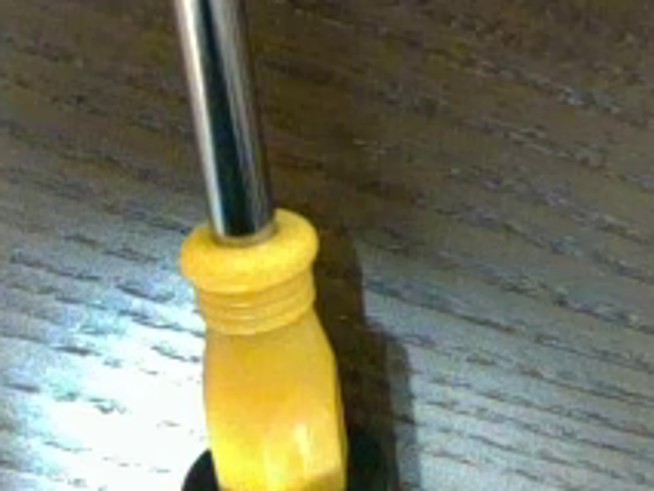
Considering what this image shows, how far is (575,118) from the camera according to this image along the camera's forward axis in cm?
8.1

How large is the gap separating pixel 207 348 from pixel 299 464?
0.040 feet

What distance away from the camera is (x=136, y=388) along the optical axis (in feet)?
0.317

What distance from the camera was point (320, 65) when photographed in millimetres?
80

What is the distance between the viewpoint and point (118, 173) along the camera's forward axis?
3.38 inches

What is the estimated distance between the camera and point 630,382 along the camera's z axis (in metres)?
0.094

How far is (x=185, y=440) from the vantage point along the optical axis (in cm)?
10.0

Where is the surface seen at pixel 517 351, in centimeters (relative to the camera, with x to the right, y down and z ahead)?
(1.8, 1.0, 9.3)

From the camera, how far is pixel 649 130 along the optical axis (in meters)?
0.081

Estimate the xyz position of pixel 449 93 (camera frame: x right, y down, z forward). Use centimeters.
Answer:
(1.0, -1.2, 8.1)

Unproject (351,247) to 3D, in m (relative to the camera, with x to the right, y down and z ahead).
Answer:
(0.002, 0.000, 0.088)

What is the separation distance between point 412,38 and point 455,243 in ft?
0.062

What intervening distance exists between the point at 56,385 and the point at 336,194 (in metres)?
0.033

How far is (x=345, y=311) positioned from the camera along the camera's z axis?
91 mm

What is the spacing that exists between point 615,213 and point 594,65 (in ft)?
0.046

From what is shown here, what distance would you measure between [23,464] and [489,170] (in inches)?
2.14

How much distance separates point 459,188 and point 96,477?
0.154ft

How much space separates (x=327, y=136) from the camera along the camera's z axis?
0.273 ft
